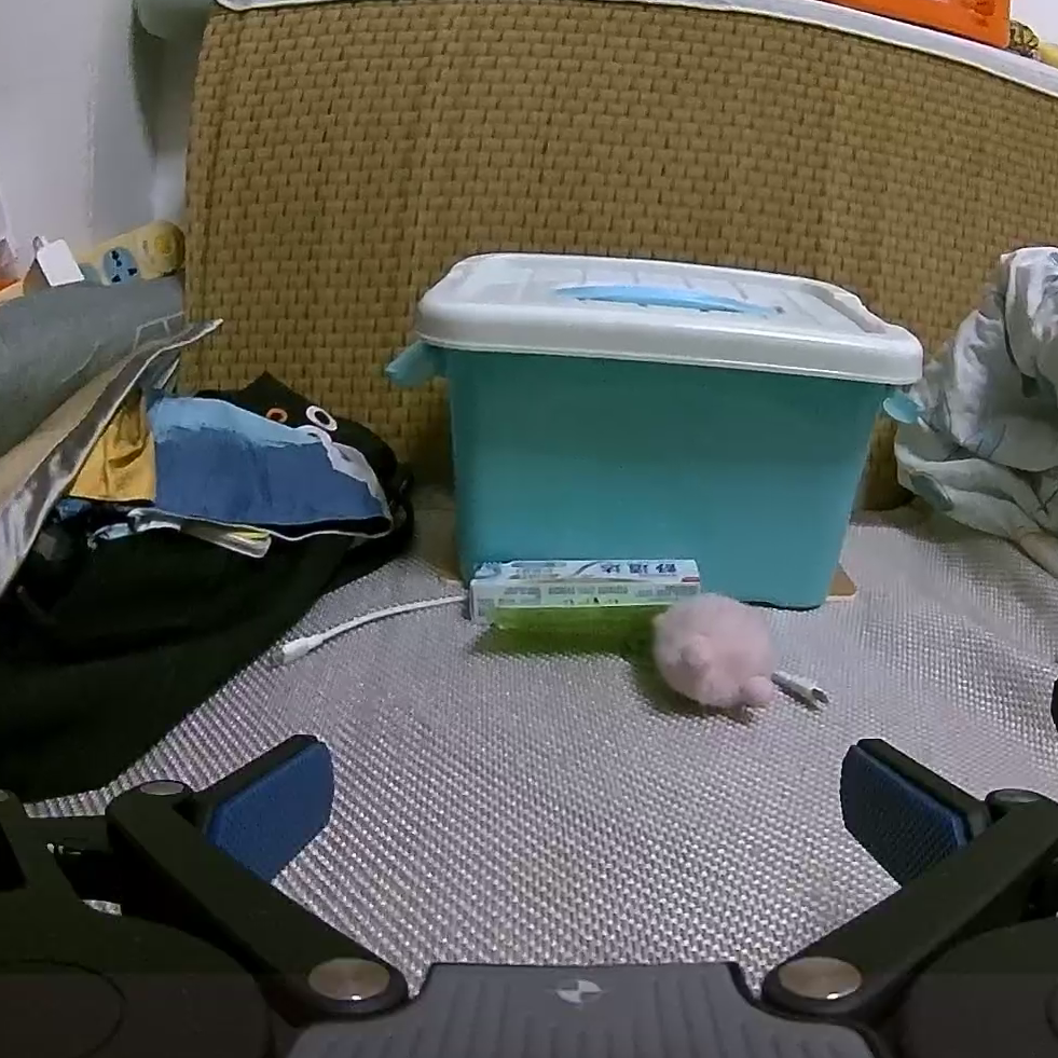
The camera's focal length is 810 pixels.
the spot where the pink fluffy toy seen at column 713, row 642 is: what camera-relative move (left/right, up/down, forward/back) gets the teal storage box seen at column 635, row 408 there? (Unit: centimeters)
right: 2.9, down: 11.0 and back: 6.2
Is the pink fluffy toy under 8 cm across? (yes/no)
yes
